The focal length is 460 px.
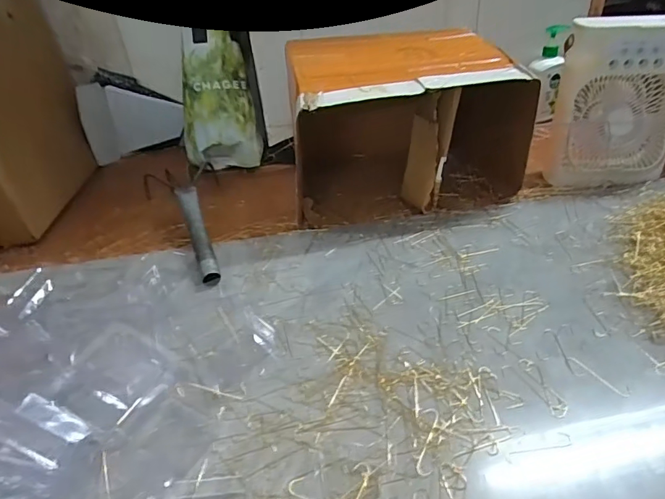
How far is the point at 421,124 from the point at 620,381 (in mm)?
416

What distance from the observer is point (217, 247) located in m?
0.684

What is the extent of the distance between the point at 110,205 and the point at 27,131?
0.159 metres

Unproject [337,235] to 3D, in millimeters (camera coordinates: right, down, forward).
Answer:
(8, -20, 680)

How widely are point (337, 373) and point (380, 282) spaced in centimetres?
15.1

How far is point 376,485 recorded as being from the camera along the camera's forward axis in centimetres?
37.8

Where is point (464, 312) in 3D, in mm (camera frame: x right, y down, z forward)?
(154, 73, 532)

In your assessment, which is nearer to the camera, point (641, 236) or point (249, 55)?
point (641, 236)

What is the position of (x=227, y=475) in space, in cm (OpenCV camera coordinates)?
(-8.8, 19.2, 40.3)

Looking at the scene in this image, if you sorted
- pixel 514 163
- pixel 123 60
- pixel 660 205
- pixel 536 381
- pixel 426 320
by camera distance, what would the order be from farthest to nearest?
pixel 123 60, pixel 514 163, pixel 660 205, pixel 426 320, pixel 536 381

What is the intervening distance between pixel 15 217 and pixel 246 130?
0.377m

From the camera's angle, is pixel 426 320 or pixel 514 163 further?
pixel 514 163

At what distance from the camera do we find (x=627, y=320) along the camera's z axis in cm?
50.3

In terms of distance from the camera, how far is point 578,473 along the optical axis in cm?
37.4

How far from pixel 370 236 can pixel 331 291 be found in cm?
12.5

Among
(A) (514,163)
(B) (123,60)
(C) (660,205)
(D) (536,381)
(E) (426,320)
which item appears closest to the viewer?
(D) (536,381)

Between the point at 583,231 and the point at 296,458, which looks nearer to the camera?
the point at 296,458

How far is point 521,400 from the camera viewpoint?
432mm

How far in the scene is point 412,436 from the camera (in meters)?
0.409

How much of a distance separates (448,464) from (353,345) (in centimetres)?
15.9

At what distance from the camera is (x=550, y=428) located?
0.408 meters

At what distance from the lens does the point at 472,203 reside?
736mm

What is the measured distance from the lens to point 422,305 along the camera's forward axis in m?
0.548
